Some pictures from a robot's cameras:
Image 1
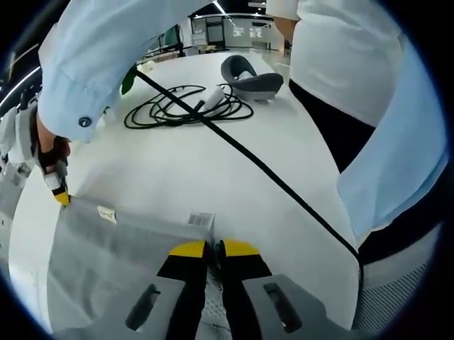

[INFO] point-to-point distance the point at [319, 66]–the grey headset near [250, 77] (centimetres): 16
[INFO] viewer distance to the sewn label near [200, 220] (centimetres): 15
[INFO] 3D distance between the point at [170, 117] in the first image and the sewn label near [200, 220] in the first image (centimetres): 24
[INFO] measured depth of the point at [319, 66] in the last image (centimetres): 20
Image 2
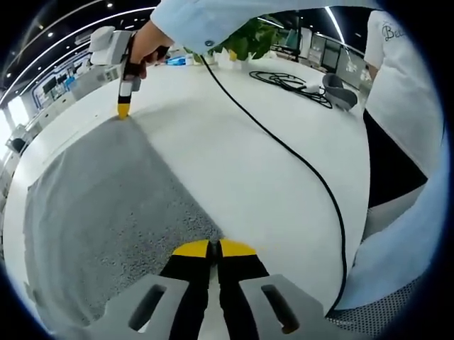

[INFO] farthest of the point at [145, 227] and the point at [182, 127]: point at [182, 127]
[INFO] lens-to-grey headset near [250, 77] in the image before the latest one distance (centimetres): 26
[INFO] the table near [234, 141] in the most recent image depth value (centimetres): 21
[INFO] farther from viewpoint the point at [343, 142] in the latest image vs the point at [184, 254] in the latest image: point at [343, 142] in the latest image
